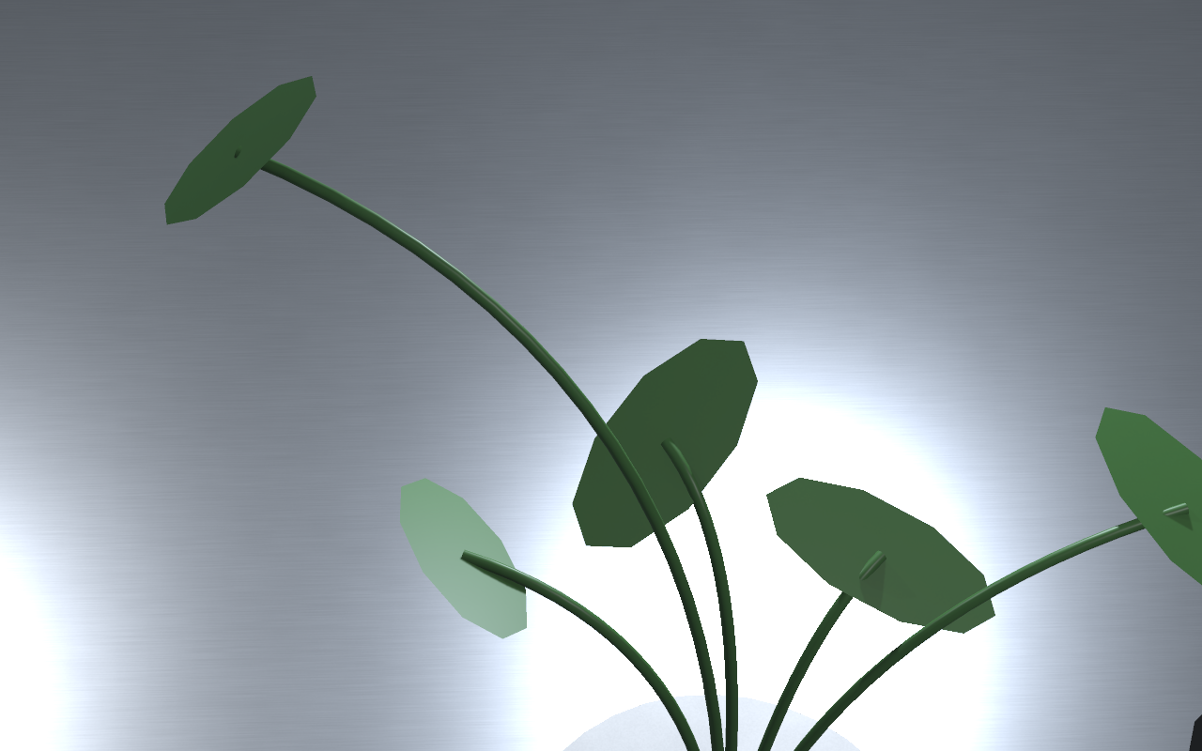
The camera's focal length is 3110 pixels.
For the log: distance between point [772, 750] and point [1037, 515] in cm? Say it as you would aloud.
twenty-seven centimetres
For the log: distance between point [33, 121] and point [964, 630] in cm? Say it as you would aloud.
sixty-one centimetres
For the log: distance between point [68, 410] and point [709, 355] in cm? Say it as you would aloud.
forty-five centimetres
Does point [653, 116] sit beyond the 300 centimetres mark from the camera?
no
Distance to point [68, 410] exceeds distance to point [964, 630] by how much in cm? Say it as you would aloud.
thirty-four centimetres
